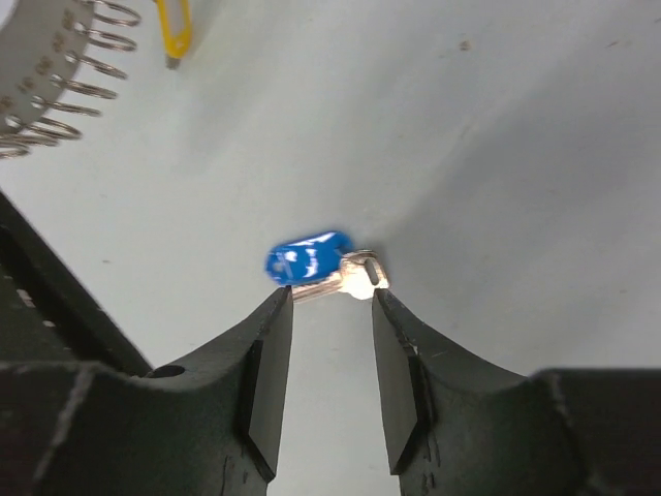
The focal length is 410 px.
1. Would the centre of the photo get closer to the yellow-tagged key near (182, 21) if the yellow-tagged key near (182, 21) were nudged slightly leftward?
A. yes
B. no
B
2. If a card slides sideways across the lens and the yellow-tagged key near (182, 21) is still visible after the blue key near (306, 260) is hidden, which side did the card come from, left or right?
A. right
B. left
A
